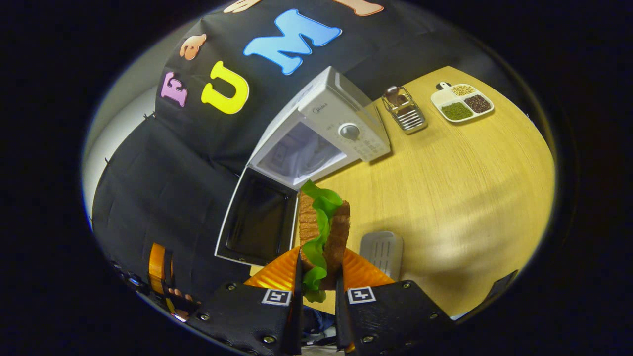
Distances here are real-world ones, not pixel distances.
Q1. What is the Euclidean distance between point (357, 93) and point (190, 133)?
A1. I'd say 1.133 meters.

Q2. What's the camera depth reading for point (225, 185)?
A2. The camera is 1.168 meters from point (225, 185).

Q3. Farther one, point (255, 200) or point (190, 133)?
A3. That's point (190, 133).

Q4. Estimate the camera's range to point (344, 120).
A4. Its depth is about 0.298 meters.

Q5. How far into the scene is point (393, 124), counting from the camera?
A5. Estimated at 0.404 meters.

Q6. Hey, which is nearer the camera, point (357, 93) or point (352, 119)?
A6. The closer one is point (352, 119).

